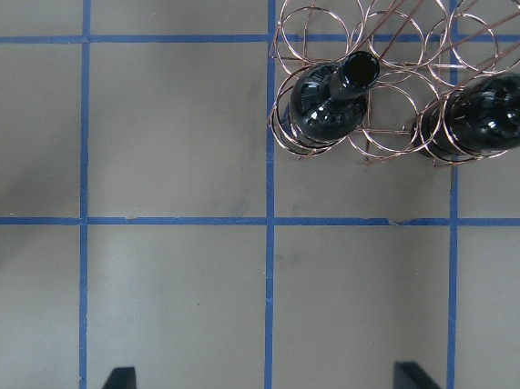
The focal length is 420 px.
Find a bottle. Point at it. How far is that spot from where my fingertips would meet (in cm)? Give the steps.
Where the fingertips would meet: at (262, 373), depth ≈ 16.0 cm
Bottle: at (482, 113), depth ≈ 38.8 cm
Forward = object depth − fingertip depth = 38.8 − 16.0 = 22.8 cm
Right of the fingertips ≈ 21.9 cm
Down from the fingertips ≈ -15.5 cm
Total distance = √(forward² + right² + down²) = √(22.8² + 21.9² + (-15.5)²) = 35.2 cm
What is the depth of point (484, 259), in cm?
54.5
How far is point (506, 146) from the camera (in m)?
0.39
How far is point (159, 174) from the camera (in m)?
0.55
